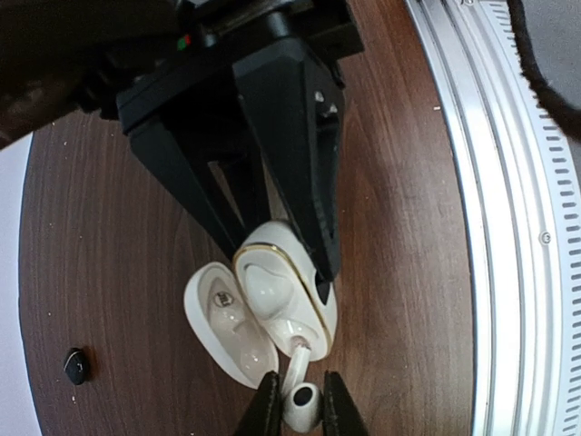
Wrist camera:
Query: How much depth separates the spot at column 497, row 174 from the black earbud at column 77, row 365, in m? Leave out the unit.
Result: 0.081
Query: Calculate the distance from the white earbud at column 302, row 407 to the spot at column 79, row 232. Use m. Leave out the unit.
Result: 0.419
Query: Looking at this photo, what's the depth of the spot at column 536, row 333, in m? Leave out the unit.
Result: 0.202
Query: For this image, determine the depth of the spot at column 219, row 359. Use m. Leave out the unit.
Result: 0.096
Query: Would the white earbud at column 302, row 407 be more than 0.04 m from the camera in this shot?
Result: yep
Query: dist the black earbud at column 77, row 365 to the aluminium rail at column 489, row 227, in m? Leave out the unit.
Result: 0.506
